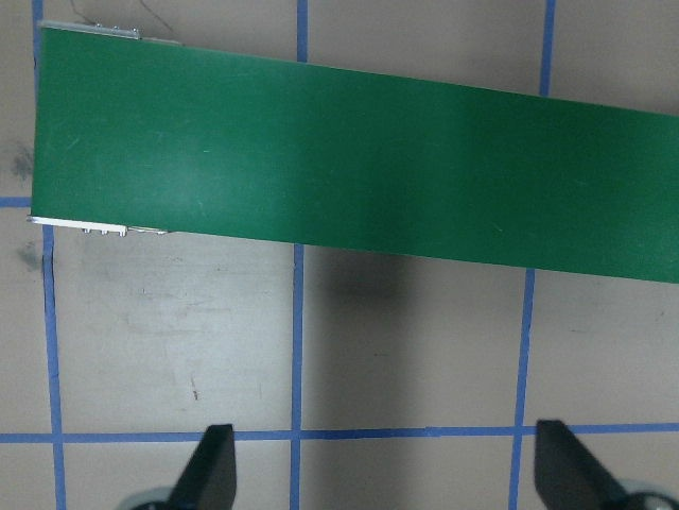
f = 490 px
Am I, at my fingertips, closer than 0.5 metres to the green conveyor belt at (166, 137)? Reply YES or NO. YES
